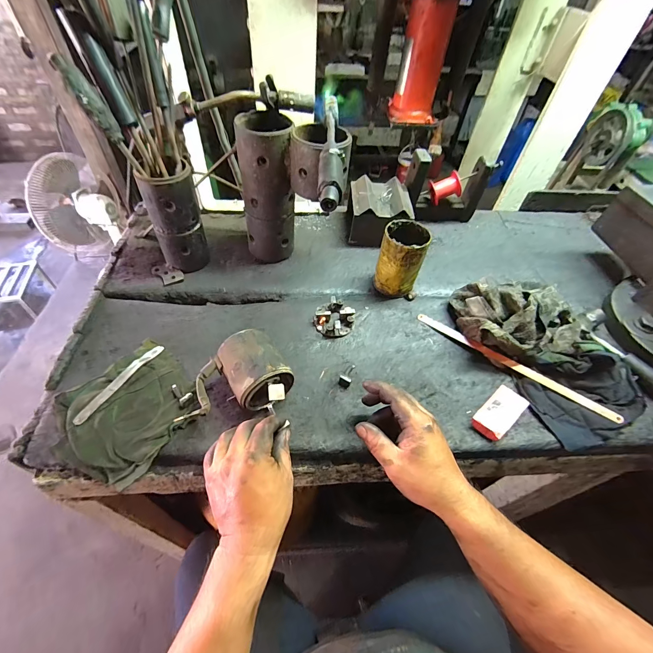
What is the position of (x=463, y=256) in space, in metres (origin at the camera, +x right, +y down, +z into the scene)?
(0.292, -0.149, 0.700)

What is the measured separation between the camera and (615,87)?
1.655m

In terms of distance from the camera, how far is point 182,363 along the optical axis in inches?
19.57

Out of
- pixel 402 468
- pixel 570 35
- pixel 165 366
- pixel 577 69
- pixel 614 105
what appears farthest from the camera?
pixel 614 105

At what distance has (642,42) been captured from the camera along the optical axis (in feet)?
5.389

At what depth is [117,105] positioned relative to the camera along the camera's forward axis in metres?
0.445

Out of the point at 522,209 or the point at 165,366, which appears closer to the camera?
the point at 165,366

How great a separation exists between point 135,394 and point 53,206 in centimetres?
153.1

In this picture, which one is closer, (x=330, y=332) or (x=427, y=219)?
(x=330, y=332)

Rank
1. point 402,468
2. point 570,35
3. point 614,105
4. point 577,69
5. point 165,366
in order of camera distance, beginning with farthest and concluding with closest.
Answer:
point 614,105, point 570,35, point 577,69, point 165,366, point 402,468

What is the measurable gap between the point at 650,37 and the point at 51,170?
2815 mm

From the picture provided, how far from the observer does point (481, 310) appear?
52.2cm

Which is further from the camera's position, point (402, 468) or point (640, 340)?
point (640, 340)

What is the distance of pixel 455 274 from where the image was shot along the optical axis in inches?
25.84

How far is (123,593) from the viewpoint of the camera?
941 millimetres

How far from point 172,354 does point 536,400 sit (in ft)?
1.821

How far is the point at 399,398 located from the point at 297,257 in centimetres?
38.4

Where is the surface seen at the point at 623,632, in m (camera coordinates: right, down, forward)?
(0.269, 0.278, 0.292)

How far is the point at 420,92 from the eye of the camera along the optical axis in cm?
81.8

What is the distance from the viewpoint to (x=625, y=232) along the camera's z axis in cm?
64.4

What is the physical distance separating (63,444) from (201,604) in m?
0.259

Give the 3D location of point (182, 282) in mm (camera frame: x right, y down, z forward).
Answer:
(-265, -80, 593)

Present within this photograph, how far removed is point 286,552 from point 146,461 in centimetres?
81.6
